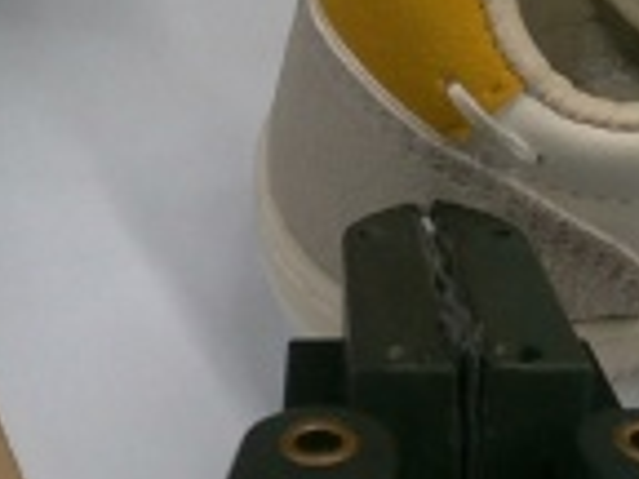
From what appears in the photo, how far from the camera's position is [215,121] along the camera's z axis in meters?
0.18

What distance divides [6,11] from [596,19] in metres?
0.12

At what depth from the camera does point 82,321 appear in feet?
0.50

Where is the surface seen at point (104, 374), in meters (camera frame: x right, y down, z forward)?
(-0.032, 0.020, 0.146)

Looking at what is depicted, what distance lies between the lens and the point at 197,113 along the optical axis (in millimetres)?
178

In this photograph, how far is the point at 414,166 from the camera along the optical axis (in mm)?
92

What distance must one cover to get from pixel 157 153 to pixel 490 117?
3.55 inches

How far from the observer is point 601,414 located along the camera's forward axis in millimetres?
74

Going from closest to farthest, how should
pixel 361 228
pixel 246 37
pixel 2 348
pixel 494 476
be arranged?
1. pixel 494 476
2. pixel 361 228
3. pixel 2 348
4. pixel 246 37

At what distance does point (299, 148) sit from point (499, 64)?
23mm

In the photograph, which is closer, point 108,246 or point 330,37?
point 330,37

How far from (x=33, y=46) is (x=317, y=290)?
0.11 meters

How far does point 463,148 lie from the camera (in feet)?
0.32

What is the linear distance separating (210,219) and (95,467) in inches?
1.80

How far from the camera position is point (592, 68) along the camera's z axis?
0.13m

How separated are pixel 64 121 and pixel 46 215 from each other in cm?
2.2

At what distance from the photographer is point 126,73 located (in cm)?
18.5

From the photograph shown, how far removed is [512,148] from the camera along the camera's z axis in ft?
0.31

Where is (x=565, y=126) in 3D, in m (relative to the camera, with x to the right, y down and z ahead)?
(0.024, -0.011, 0.093)

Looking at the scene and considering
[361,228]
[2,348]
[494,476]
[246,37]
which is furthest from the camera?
[246,37]

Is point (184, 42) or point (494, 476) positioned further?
point (184, 42)

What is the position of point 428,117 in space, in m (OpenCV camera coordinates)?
(0.011, -0.012, 0.098)
